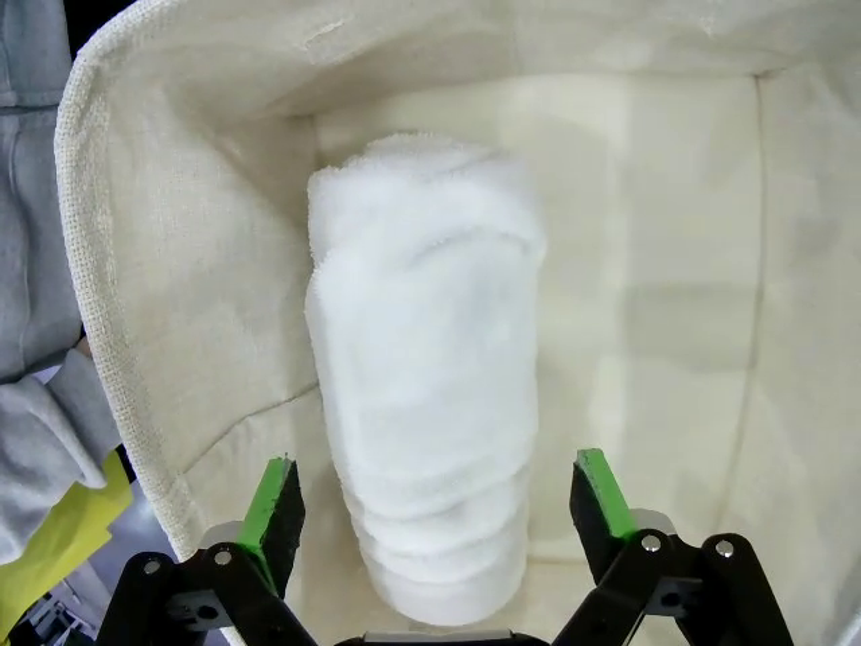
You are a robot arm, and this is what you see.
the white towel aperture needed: 3.1 in
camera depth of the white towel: 5.5 in
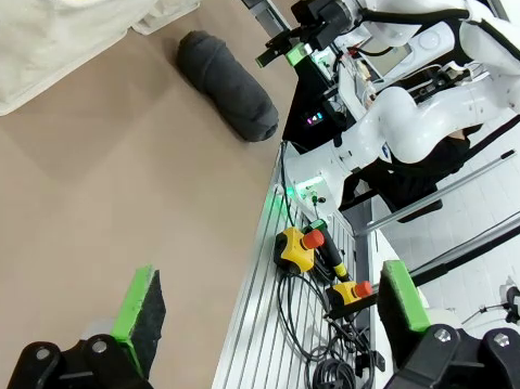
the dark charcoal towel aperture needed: 2.7 in
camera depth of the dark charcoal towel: 22.9 in
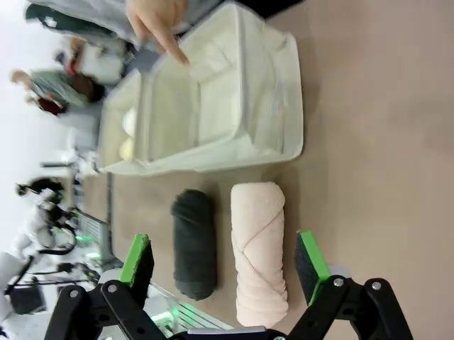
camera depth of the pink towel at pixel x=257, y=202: 13.5 in
